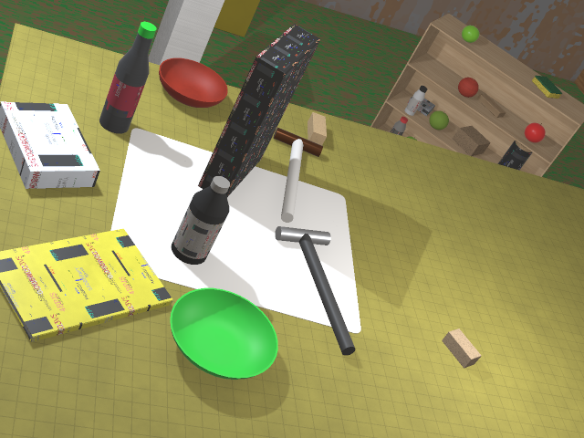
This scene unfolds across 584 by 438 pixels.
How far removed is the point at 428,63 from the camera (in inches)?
131.40

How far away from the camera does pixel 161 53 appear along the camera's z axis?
2749mm

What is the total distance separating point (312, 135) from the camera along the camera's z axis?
1934 mm

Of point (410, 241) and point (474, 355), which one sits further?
point (410, 241)

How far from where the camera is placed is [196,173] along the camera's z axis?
5.534 feet

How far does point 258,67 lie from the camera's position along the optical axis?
148.9cm

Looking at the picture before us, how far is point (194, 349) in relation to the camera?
4.413 ft

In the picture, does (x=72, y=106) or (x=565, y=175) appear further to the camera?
(x=565, y=175)

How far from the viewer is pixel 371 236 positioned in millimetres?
1775

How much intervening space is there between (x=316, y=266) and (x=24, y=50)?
0.759 m

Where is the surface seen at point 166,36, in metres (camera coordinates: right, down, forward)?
(-0.402, -0.585, 2.726)

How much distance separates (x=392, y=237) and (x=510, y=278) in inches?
11.45

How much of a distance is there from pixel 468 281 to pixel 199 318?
0.665 meters

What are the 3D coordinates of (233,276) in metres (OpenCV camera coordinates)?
(-0.104, 0.103, 1.509)

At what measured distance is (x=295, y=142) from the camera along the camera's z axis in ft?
6.165

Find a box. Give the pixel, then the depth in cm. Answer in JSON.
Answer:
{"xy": [317, 129], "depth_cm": 194.2}

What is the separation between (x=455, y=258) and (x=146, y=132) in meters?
0.709
